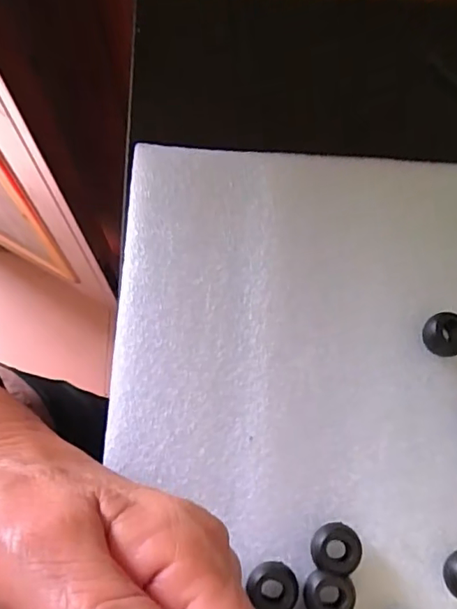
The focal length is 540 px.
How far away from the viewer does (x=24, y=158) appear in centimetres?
83.2

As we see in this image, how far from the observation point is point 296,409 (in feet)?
0.749

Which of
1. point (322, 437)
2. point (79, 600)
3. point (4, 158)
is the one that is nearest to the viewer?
point (79, 600)

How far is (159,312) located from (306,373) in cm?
7.2

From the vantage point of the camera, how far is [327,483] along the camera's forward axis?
0.215 meters

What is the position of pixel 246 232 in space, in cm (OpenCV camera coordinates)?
(0.9, -3.5, 27.1)

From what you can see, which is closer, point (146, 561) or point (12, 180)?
point (146, 561)

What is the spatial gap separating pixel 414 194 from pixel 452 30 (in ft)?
1.378

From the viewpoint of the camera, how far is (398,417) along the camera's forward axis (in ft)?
0.754

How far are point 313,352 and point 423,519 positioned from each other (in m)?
0.084

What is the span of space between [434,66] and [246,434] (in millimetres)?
581

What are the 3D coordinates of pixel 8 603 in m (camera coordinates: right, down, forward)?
(-0.051, 0.069, 0.121)

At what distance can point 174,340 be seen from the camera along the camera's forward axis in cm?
24.0

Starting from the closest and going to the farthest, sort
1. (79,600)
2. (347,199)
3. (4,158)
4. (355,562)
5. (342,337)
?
1. (79,600)
2. (355,562)
3. (342,337)
4. (347,199)
5. (4,158)

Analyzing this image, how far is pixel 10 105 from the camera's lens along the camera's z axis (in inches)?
24.30

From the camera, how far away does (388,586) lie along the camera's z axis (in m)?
0.197

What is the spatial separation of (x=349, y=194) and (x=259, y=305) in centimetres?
8.0

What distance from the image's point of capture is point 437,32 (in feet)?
1.949

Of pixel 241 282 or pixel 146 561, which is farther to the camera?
pixel 241 282

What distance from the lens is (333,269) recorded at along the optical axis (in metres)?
0.263

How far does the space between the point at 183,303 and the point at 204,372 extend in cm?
3.6

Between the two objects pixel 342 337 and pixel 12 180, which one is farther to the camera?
pixel 12 180

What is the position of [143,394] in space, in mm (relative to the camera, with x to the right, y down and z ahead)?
(-36, 38, 228)
